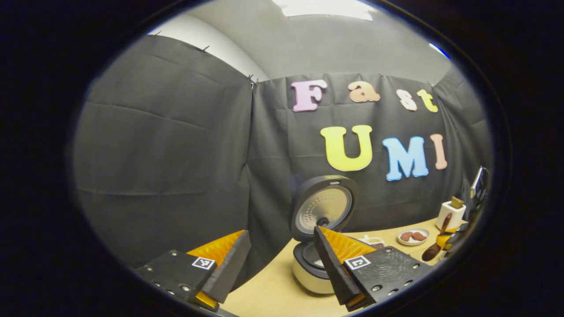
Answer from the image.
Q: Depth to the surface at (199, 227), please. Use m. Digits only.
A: 0.592
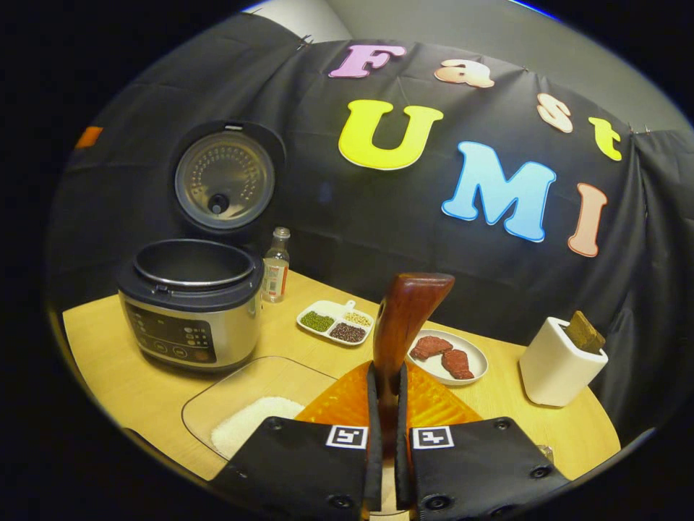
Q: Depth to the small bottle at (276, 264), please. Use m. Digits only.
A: 0.538
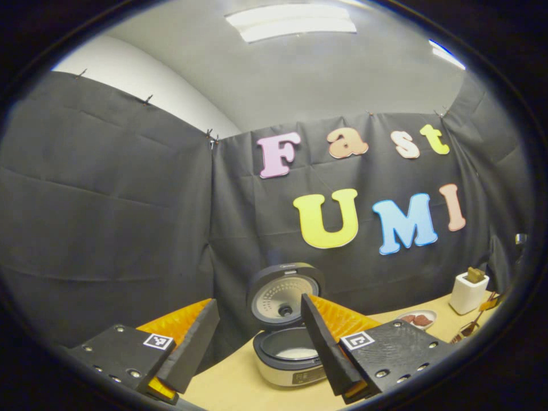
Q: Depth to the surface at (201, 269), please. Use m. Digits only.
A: 0.958
